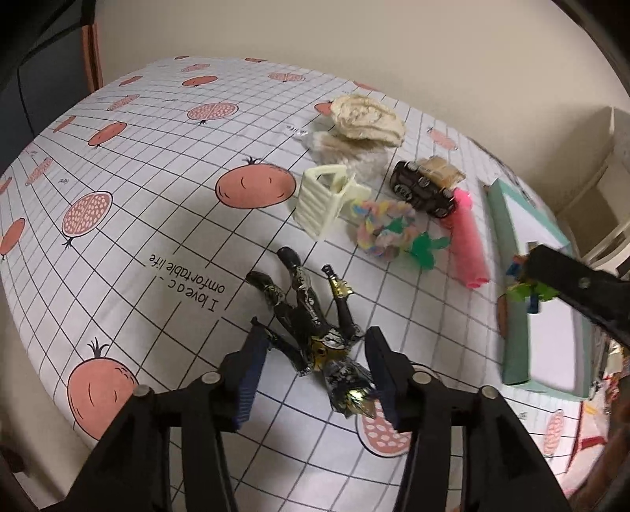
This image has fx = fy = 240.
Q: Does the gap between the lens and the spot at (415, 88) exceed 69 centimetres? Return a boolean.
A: false
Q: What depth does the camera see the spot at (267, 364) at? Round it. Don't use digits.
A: thirteen centimetres
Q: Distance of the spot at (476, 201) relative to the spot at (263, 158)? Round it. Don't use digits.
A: twenty-eight centimetres
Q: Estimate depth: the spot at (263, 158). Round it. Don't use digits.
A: twenty-two centimetres
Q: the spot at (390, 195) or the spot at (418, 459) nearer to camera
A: the spot at (418, 459)
